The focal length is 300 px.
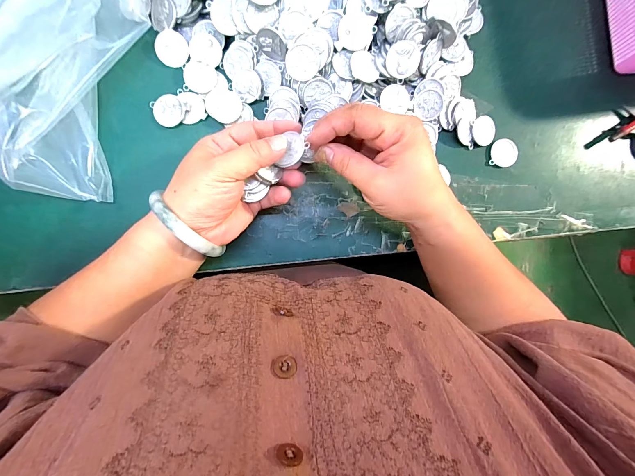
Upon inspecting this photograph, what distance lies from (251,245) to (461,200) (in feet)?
0.741

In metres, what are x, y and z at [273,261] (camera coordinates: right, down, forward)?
(-0.044, 0.023, 0.297)

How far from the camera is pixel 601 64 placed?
12.82 inches

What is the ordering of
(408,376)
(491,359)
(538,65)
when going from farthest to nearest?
(538,65), (491,359), (408,376)

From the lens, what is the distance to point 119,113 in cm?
27.9

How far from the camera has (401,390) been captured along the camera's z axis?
0.545ft

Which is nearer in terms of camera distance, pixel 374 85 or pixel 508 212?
pixel 374 85

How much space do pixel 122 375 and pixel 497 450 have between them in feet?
0.633

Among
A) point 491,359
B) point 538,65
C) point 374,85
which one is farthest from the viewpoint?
point 538,65

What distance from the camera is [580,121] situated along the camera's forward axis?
327mm

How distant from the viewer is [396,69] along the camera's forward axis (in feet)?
0.910

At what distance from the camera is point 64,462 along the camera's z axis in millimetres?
127

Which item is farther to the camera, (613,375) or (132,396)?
(613,375)

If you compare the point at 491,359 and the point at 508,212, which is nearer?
the point at 491,359

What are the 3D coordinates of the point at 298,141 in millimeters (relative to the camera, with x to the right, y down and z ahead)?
(-16, -78, 240)

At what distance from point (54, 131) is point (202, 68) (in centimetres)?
13.8

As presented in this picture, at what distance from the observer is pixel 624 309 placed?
1224 millimetres

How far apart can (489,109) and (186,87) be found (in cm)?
31.0

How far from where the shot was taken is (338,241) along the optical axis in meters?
0.304

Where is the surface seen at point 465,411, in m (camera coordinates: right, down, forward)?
(0.078, 0.091, 0.157)

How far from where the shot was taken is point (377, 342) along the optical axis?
188 millimetres

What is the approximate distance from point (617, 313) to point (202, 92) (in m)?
1.718

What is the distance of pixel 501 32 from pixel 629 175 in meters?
0.214
